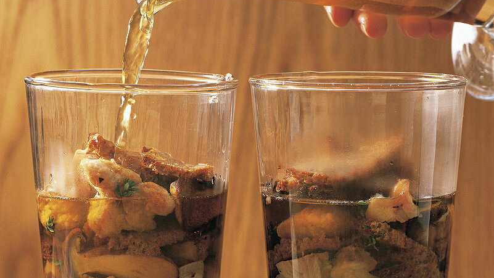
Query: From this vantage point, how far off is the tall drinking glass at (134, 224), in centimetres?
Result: 47.1
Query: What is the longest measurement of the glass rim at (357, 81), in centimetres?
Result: 9.0
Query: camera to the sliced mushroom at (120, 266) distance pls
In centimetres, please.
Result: 47.2
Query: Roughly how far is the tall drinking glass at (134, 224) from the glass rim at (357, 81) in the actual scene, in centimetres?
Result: 12.3
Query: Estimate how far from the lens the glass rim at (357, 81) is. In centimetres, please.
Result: 52.2
